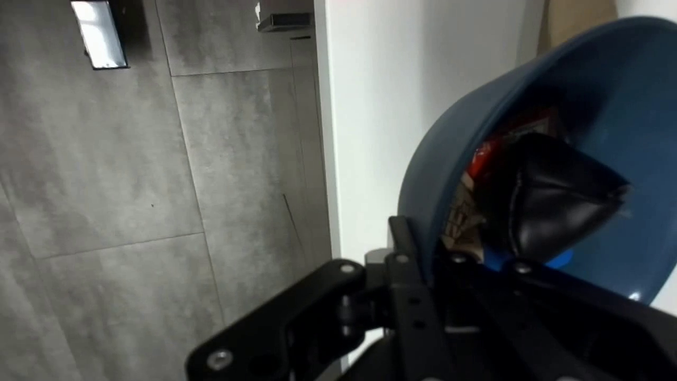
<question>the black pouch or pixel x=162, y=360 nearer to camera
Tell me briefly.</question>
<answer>Looks like the black pouch.</answer>
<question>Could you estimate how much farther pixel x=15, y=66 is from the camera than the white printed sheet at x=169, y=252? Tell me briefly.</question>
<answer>No white printed sheet in view, so I can't say.</answer>
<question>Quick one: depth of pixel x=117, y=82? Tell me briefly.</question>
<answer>About 101.9 centimeters.</answer>
